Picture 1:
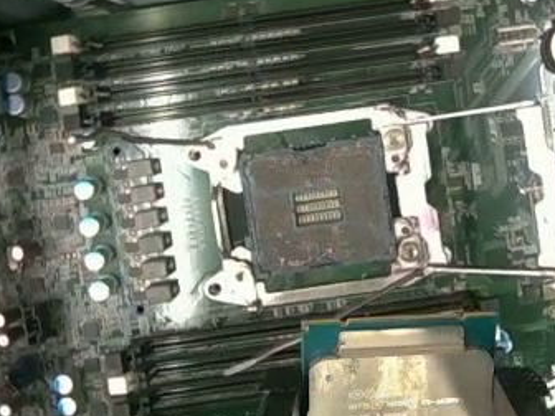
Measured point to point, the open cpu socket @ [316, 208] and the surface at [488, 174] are seven centimetres apart.
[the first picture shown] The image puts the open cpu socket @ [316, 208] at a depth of twenty-seven centimetres.
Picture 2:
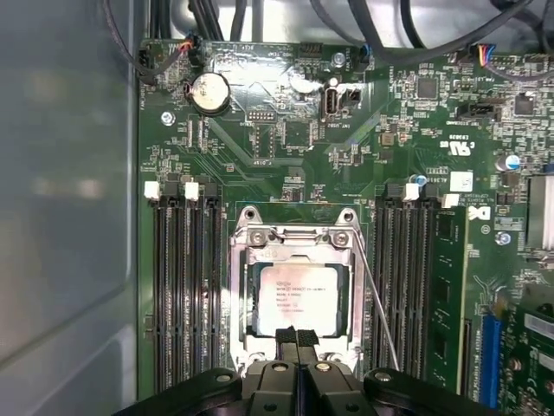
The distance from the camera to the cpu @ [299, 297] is nineteen centimetres.
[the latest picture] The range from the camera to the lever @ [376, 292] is twenty centimetres.
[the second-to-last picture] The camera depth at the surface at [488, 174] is twenty-seven centimetres.
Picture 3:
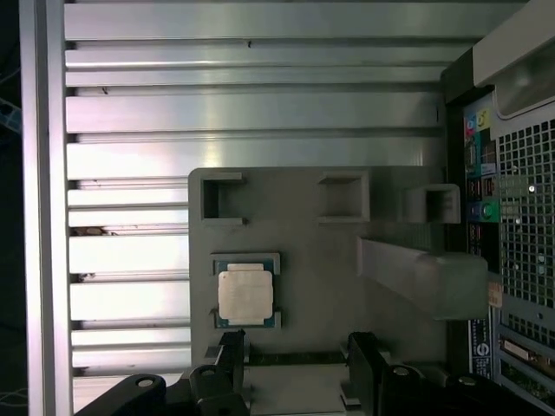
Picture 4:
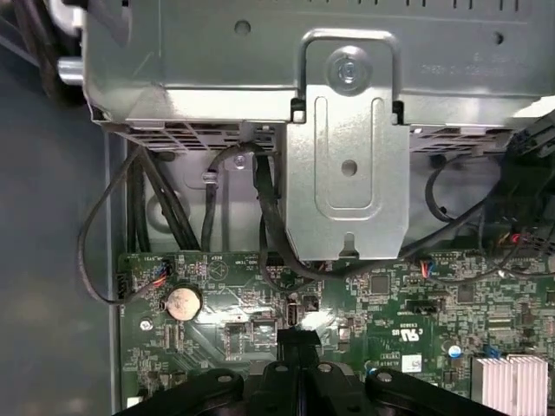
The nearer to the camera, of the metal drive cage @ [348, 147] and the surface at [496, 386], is the metal drive cage @ [348, 147].
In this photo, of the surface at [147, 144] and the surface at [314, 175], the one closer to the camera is the surface at [314, 175].
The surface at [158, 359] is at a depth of twenty-two centimetres.
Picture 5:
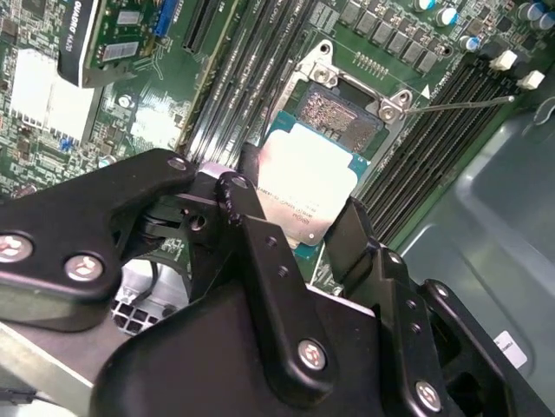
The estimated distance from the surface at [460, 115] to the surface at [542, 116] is four centimetres.
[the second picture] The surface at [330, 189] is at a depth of twenty centimetres.
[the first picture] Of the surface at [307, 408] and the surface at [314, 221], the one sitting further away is the surface at [314, 221].
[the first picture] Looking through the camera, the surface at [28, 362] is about twenty-nine centimetres away.
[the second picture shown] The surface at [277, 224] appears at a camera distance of twenty centimetres.
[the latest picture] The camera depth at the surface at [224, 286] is eight centimetres.
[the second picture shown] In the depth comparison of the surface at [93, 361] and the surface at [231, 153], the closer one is the surface at [93, 361].
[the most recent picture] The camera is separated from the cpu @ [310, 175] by fourteen centimetres.
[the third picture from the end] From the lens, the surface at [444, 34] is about thirty centimetres away.
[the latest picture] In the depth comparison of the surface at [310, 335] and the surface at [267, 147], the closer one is the surface at [310, 335].
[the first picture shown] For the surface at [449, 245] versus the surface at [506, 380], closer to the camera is the surface at [506, 380].
